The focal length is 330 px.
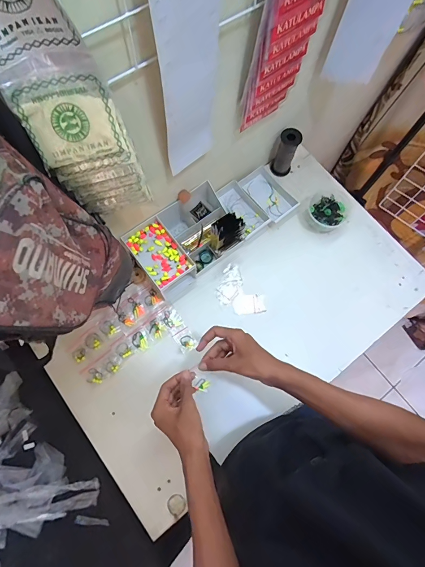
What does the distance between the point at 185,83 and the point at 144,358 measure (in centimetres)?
51.2

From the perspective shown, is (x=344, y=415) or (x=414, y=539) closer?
(x=414, y=539)

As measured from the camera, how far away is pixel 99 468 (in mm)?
639

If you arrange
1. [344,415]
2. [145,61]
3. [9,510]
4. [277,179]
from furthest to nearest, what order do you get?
[277,179] → [9,510] → [344,415] → [145,61]

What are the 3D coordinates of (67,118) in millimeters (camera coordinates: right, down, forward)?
(-150, -171, 344)

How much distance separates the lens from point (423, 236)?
109.6cm

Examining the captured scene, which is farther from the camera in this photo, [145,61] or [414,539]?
[145,61]

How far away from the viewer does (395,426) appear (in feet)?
1.404

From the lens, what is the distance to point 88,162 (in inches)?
15.14

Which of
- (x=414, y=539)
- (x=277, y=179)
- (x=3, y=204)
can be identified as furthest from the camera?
(x=277, y=179)

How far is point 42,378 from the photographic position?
683 millimetres

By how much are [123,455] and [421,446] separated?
0.518 m

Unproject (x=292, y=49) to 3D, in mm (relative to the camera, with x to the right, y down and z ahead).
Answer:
(121, -353, 501)

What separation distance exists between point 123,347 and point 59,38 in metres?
0.549

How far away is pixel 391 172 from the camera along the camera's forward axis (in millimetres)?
1108

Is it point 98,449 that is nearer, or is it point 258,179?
point 98,449

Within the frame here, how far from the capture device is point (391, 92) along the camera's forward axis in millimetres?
938

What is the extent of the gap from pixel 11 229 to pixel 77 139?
0.440ft

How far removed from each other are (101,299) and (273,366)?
310 mm

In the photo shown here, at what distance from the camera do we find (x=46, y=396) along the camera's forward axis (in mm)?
671

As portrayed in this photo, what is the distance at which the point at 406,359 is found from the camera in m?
1.454

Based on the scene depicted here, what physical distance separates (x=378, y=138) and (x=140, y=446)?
1102 mm

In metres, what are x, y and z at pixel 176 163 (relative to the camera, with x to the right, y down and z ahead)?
(-0.062, -0.205, 0.570)
